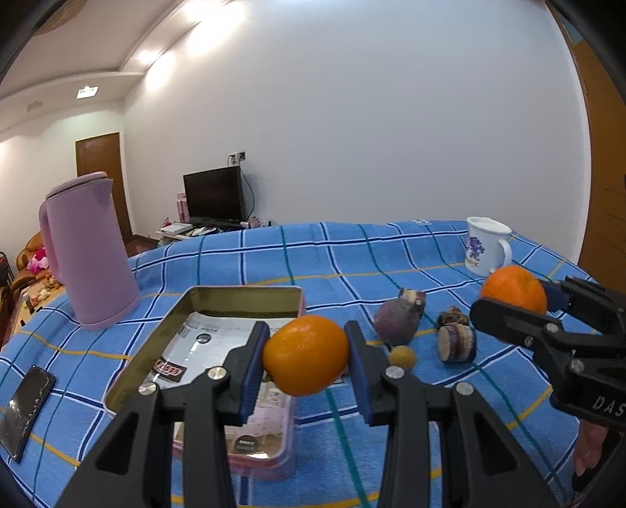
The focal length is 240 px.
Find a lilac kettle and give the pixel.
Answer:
[88,250]

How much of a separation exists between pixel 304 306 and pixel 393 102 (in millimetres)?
1357

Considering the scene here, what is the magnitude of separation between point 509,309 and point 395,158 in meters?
1.345

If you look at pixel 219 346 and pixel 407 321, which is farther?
pixel 219 346

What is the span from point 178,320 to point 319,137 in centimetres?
144.2

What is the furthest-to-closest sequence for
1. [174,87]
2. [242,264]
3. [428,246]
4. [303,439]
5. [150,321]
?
[174,87] > [428,246] > [242,264] > [150,321] > [303,439]

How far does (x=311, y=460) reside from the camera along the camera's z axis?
0.132 meters

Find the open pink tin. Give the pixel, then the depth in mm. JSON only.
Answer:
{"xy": [243, 291], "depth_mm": 282}

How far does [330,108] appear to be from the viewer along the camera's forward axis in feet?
4.085

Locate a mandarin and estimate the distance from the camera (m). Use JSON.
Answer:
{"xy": [305, 355], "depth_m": 0.090}

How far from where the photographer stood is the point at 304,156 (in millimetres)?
1463

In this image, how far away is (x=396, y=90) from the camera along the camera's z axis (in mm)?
1007

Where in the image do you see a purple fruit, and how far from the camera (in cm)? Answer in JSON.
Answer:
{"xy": [395, 324], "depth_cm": 22.5}

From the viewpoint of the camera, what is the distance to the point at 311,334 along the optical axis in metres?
0.095

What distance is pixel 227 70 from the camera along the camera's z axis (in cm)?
144.5

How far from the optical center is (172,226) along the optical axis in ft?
6.859

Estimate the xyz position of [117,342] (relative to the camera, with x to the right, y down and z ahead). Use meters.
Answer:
(-0.253, 0.101, 0.235)

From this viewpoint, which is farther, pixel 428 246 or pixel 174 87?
pixel 174 87

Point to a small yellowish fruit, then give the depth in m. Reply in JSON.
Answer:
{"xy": [402, 356], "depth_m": 0.201}

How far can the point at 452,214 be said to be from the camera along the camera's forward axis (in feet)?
3.727

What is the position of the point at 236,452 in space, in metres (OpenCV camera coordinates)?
(-0.053, 0.139, 0.134)

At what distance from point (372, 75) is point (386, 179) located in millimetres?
665
